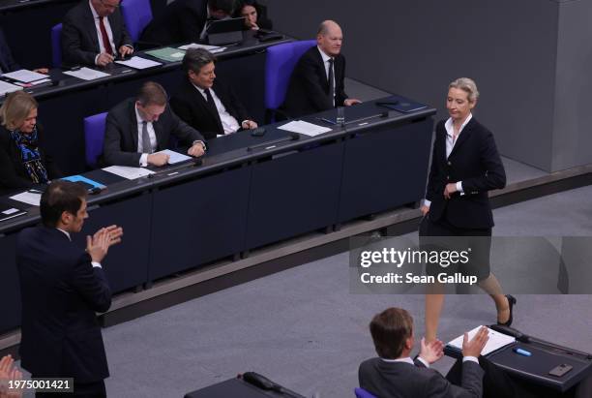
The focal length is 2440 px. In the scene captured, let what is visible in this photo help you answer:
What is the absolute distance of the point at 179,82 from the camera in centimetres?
1652

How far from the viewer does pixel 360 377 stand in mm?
9062

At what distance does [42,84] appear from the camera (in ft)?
50.1

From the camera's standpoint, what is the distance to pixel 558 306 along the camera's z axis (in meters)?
14.0

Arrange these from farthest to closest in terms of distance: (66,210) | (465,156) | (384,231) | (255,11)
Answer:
(255,11) > (384,231) > (465,156) > (66,210)

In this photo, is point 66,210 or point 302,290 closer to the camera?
point 66,210

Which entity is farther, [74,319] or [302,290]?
[302,290]

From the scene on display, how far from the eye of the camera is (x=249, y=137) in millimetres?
14555

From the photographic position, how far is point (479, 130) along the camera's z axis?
12.1 meters

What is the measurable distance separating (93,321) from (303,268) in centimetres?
506

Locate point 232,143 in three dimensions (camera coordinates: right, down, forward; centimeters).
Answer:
(-37, -32, 1435)

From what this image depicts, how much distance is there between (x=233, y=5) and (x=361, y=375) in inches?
352

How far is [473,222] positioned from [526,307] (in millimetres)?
1811

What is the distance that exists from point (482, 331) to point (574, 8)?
7082 mm

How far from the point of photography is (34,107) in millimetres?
13328

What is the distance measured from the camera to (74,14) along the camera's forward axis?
16406mm

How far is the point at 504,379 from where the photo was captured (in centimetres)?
960

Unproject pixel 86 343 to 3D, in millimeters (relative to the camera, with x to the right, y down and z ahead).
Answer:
(-829, 571, 9672)

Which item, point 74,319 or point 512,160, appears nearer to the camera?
point 74,319

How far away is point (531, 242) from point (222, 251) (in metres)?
2.37

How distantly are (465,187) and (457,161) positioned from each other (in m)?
0.17

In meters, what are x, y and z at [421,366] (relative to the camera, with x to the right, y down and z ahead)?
(0.48, 0.64, 9.30)

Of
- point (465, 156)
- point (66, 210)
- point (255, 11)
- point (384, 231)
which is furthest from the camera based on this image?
point (255, 11)
